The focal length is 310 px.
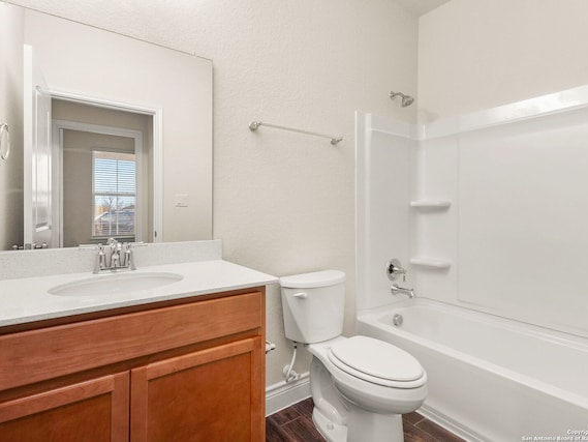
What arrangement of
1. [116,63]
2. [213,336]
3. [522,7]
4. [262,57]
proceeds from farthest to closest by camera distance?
1. [522,7]
2. [262,57]
3. [116,63]
4. [213,336]

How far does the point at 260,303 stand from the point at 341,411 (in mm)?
885

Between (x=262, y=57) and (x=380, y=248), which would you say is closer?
(x=262, y=57)

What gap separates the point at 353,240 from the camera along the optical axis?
2.17 m

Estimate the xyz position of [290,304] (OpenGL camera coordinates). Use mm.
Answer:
(-19, -454, -1683)

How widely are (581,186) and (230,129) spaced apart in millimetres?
1952

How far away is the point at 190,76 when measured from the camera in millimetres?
1465

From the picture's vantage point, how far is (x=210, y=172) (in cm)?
152

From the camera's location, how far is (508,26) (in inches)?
83.3

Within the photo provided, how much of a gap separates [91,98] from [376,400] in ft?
5.57

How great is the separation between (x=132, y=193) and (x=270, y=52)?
1.08 meters

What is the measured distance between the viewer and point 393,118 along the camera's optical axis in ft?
7.94

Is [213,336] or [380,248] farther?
[380,248]

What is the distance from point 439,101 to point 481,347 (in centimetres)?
180

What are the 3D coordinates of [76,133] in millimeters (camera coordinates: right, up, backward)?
(-902, 365, -1250)

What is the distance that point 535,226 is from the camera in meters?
1.96

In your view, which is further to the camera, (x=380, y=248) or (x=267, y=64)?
(x=380, y=248)

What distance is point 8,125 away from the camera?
1.09 meters

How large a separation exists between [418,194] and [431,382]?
1405 mm

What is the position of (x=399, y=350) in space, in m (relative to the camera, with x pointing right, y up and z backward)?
(0.50, -0.62, -1.50)

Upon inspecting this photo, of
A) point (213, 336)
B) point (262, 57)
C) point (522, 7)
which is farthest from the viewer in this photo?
point (522, 7)

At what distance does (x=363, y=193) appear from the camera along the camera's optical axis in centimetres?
220

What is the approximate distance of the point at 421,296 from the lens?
2522 millimetres
